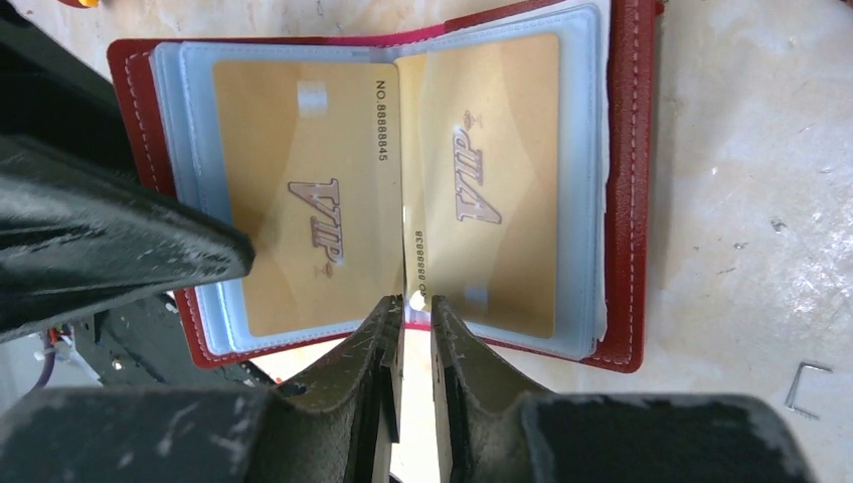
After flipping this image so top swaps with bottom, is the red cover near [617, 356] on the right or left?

right

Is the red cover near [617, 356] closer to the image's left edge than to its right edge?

no

